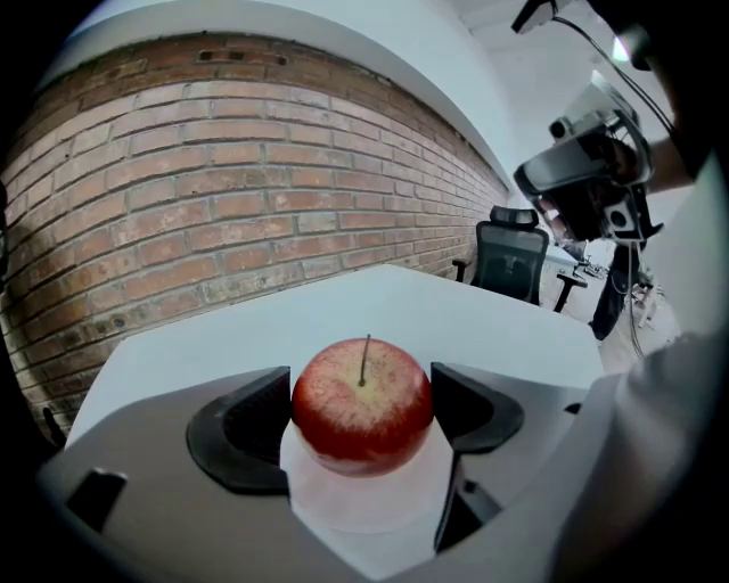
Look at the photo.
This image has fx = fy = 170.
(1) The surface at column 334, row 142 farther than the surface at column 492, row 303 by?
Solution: ~76 millimeters
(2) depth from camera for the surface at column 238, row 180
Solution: ~275 millimeters
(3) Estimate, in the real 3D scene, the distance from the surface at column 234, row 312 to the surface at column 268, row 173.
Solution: ~309 millimeters
